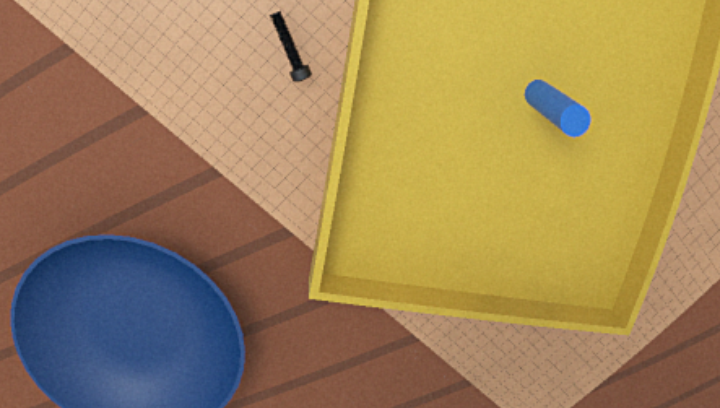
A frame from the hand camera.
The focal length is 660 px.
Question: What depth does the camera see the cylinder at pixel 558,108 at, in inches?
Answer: 13.7in

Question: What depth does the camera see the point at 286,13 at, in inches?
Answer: 14.9in

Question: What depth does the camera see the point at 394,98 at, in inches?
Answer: 15.7in

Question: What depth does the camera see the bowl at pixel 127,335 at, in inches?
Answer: 17.7in

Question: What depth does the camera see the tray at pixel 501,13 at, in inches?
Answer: 15.1in

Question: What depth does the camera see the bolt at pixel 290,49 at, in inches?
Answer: 14.8in

